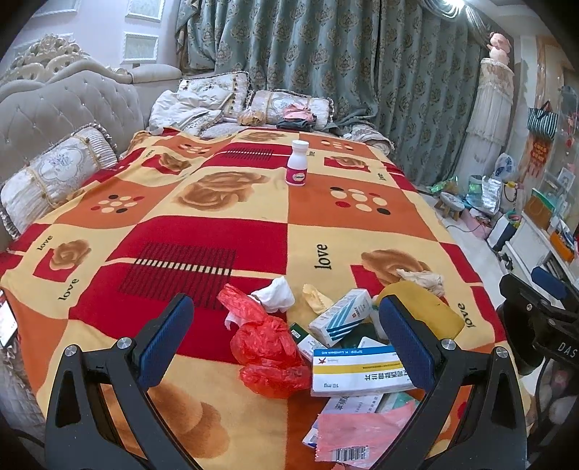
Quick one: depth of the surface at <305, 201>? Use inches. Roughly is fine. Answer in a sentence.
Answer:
Its depth is about 19 in.
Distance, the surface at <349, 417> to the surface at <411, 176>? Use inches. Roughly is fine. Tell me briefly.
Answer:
About 98 in, straight-line.
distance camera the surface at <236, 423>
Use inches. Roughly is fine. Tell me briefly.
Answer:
Around 6 in.
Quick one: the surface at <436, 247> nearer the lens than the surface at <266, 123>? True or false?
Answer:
true
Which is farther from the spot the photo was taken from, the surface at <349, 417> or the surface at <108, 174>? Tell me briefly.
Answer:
Farther: the surface at <108, 174>
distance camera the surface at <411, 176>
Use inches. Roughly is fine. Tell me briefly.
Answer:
Roughly 82 in from the viewpoint.
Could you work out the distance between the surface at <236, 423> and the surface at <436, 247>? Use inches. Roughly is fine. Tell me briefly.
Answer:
~18 in
